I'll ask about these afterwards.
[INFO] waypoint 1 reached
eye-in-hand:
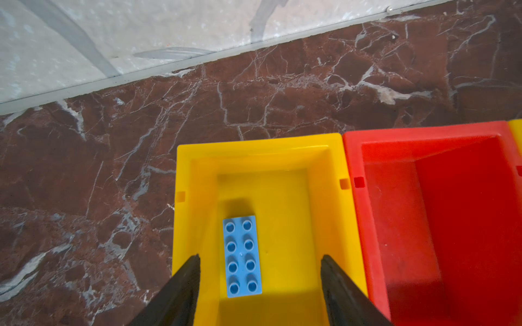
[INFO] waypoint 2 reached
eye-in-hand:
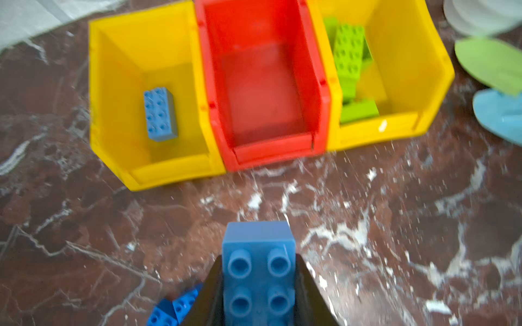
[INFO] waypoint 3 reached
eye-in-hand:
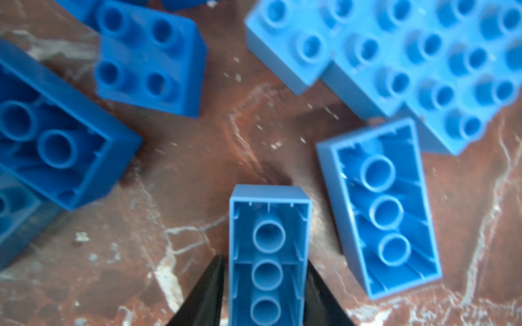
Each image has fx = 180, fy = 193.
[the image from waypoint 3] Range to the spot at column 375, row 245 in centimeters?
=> 7.9 cm
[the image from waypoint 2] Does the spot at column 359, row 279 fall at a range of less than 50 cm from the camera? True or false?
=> true
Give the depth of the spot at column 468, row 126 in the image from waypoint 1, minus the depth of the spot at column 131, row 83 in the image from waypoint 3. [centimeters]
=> 6.6 cm
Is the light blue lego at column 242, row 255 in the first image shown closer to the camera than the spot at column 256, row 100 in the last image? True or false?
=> false
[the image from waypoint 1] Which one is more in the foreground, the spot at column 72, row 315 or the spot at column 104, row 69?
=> the spot at column 72, row 315
